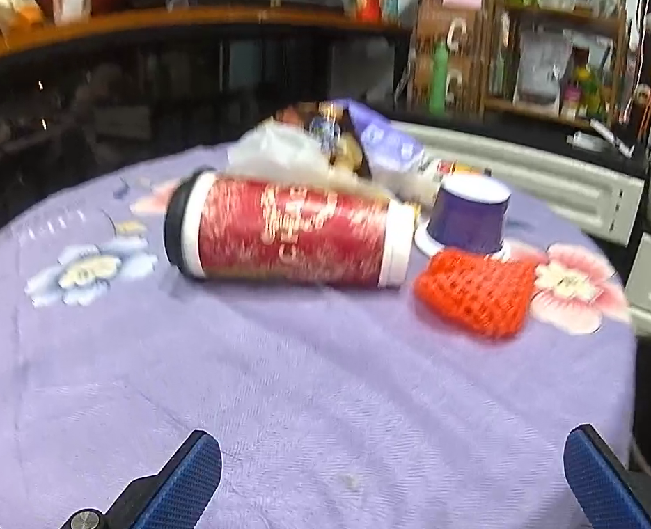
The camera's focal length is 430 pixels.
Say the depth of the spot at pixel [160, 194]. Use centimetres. The distance between the lens and the spot at pixel [160, 194] is 55.5 centimetres.
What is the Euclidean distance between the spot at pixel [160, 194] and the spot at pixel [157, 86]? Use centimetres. A straight line from the spot at pixel [160, 194] to the spot at pixel [157, 86] would be 176.8 centimetres long.
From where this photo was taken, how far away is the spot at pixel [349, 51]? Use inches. The distance between the lens and the spot at pixel [349, 51] is 58.7 inches.
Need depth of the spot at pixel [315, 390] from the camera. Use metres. The camera sees the spot at pixel [315, 390] at a depth of 0.229 metres.
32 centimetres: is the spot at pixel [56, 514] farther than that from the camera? No
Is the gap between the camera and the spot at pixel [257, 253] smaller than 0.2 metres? No
